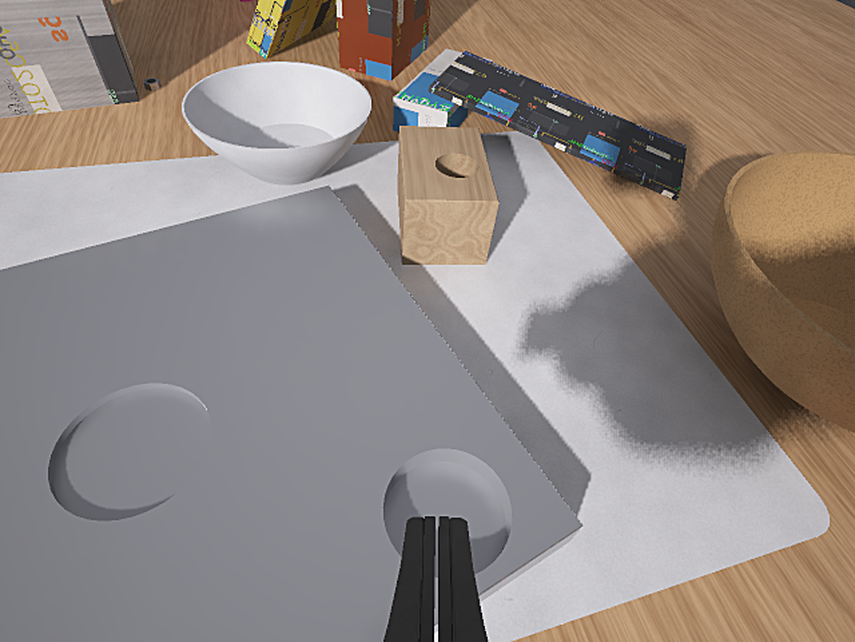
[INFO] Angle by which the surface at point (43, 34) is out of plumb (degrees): 0
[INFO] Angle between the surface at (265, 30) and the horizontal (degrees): 90
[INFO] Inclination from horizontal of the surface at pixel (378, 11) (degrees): 90
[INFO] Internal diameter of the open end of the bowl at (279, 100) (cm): 10
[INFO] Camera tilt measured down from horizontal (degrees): 49
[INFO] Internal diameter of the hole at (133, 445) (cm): 5
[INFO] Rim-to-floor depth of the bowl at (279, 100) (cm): 3
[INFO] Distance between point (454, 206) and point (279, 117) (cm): 16
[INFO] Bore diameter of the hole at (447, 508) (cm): 4
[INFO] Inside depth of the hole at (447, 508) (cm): 1
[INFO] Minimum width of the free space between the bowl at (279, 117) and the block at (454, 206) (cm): 2
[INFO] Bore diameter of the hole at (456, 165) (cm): 2
